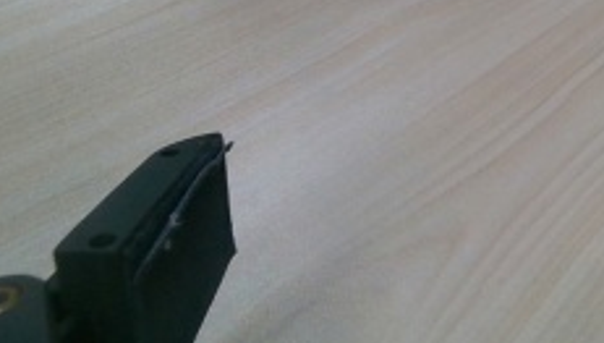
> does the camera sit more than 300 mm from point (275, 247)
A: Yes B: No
B
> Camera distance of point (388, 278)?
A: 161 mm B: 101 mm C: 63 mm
A
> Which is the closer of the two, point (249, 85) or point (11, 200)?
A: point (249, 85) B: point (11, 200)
B
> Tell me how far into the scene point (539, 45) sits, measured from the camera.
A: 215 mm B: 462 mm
A
